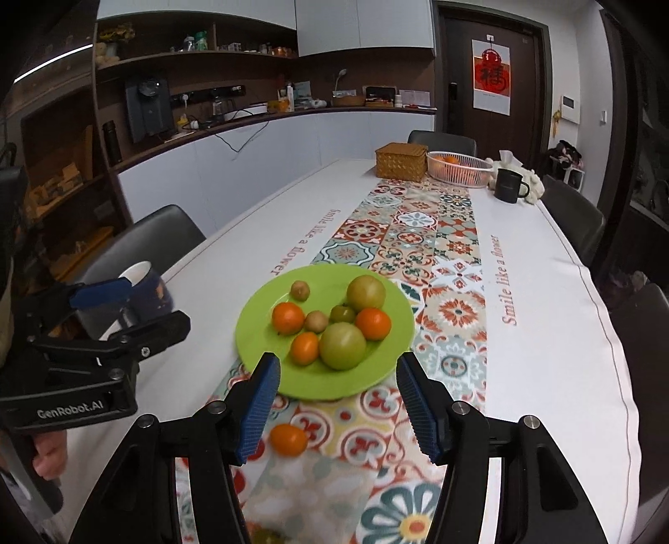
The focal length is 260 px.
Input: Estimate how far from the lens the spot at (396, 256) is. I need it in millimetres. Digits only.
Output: 436
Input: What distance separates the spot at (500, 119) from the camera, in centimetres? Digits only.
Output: 147.5
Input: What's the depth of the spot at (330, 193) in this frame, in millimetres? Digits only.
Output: 704
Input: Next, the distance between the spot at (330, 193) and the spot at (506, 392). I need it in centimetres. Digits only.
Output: 64.9
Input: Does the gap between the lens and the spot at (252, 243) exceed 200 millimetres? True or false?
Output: True
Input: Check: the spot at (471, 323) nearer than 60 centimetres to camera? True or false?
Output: True
